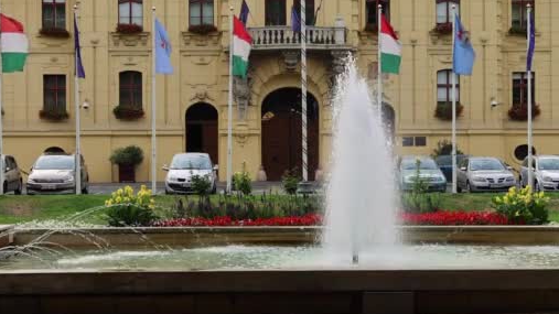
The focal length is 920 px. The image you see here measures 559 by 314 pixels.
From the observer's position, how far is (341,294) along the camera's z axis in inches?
369

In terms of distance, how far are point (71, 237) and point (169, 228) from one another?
5.40 feet

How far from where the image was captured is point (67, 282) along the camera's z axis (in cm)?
917

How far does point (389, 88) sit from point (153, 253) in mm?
29500

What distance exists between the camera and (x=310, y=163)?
1715 inches

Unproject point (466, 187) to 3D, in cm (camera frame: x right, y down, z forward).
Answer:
(682, 112, 3336)

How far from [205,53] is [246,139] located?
449 centimetres

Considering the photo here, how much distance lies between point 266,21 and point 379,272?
34.0 meters

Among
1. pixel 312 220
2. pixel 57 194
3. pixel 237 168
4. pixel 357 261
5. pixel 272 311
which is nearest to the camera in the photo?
pixel 272 311

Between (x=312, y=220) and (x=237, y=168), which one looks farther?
(x=237, y=168)

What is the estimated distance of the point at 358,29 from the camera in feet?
139

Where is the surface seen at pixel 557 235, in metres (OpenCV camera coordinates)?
(4.73, 1.33, 15.60)

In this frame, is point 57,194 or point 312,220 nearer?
point 312,220

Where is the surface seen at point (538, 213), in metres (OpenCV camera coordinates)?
(4.94, 1.07, 17.48)

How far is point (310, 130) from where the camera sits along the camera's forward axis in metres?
43.6

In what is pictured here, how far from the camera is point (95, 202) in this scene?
2631 cm

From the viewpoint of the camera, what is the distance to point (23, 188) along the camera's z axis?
3860 centimetres

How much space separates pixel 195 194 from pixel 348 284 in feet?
64.9

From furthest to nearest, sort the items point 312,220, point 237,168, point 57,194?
point 237,168 > point 57,194 > point 312,220

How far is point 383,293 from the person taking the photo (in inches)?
366

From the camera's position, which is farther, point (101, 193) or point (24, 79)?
point (24, 79)

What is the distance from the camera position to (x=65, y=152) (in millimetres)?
42619

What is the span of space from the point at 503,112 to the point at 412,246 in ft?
97.4
